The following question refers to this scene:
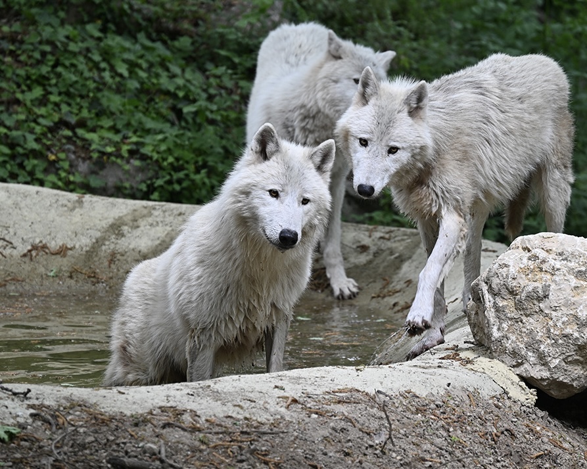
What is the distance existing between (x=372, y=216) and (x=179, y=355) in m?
12.3

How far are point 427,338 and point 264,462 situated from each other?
14.5 feet

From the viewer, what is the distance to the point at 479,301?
907 centimetres

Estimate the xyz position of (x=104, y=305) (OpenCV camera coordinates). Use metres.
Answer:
(-1.78, 0.66, 14.73)

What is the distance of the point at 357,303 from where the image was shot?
53.7ft

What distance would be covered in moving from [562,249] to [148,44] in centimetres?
1498

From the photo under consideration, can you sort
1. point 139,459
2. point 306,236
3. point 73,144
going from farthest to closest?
point 73,144
point 306,236
point 139,459

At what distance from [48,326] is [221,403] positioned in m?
6.24

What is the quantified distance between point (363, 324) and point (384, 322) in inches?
10.5

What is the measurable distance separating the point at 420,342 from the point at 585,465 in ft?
8.66

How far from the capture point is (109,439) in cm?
595

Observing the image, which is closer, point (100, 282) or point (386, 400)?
point (386, 400)

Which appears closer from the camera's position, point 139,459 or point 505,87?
point 139,459

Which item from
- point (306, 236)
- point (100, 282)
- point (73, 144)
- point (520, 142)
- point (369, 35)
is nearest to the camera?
point (306, 236)

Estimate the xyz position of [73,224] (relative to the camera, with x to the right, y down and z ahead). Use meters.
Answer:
(-2.27, -0.10, 16.16)

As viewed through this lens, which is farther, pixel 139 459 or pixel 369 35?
pixel 369 35

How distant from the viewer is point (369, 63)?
1723cm

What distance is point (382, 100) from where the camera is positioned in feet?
36.1

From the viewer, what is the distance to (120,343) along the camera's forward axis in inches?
410

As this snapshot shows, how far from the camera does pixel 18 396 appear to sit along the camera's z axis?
620 cm

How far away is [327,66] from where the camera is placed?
56.4 feet

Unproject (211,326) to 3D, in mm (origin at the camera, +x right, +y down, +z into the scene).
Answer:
(-484, 544, 9320)

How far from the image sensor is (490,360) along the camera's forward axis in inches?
346
